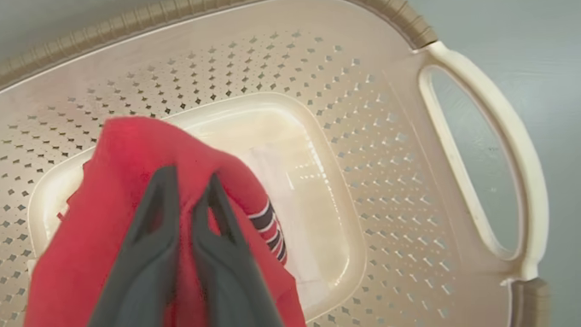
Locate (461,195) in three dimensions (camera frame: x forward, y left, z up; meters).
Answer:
(0.228, -0.080, -0.015)

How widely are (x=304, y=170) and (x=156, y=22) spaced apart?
0.555 ft

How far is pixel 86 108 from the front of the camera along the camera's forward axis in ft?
0.791

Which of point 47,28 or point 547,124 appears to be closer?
point 47,28

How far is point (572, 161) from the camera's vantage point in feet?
1.350

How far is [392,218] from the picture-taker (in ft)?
0.907

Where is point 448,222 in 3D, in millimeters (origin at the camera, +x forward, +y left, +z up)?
(240, -78, -29)

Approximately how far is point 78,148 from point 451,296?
0.812 feet

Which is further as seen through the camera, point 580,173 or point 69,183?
point 580,173

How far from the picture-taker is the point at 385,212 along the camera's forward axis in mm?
280

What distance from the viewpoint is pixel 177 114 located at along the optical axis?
30.5 cm

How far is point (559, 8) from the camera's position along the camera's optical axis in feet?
1.373

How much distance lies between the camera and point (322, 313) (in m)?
0.313

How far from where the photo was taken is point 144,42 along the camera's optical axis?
20.3cm

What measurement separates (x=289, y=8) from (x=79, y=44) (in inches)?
4.26

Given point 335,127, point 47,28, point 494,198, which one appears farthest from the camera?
point 494,198

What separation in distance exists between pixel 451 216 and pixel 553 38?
10.72 inches

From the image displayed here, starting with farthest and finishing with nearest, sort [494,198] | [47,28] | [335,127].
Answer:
[494,198] → [335,127] → [47,28]

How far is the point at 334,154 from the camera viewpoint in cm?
30.6

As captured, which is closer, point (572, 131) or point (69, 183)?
point (69, 183)

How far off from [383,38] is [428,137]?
0.055m

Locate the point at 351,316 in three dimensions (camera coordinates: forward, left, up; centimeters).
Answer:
(29.5, -3.6, -9.6)

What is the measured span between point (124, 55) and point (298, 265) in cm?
19.6
